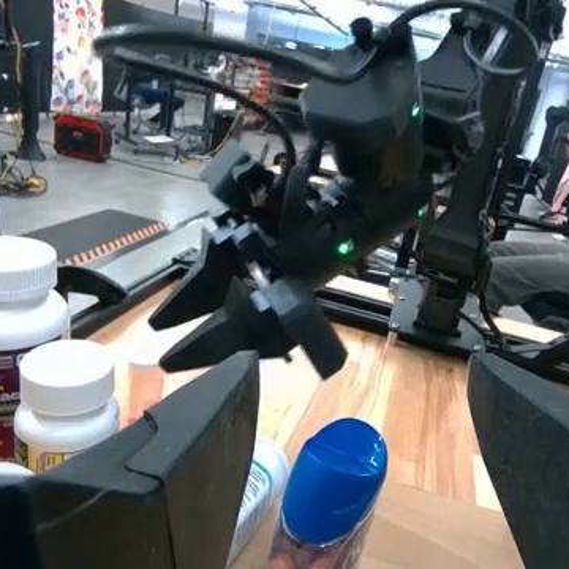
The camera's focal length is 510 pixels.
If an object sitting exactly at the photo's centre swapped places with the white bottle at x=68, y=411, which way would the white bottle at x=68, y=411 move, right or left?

right

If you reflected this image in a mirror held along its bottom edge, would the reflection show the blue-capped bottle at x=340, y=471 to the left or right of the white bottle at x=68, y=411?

right

